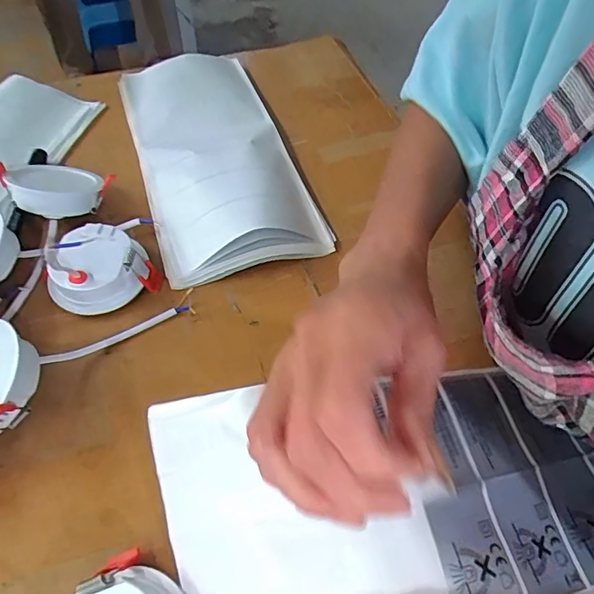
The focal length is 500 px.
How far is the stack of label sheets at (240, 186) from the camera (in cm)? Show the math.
Opposite edges: (192, 54), (246, 269)
Real span ~ 20.2 cm
Apparent span = sqrt((246 - 192)**2 + (269 - 54)**2) = 222 px
Depth = focal length * real span / apparent span = 500 * 20.2 / 222 = 45.5 cm
